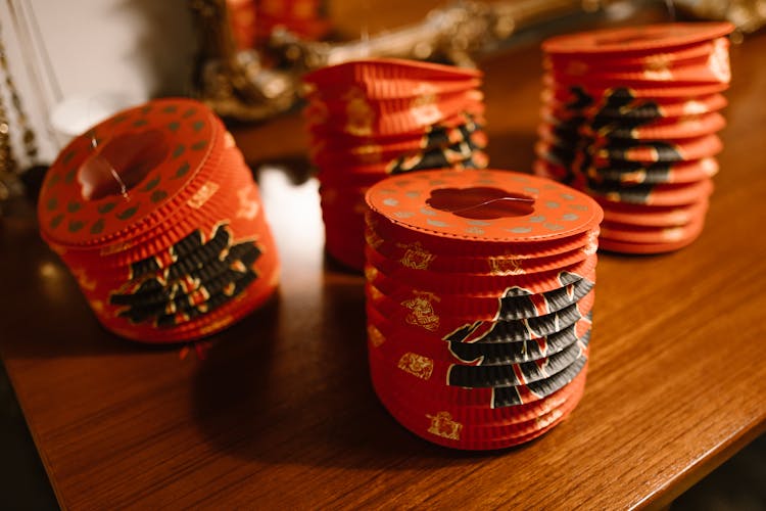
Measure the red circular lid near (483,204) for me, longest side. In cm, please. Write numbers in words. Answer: fifteen centimetres
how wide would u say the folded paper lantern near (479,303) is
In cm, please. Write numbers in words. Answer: fourteen centimetres
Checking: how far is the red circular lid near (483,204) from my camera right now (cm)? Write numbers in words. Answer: fifty-three centimetres
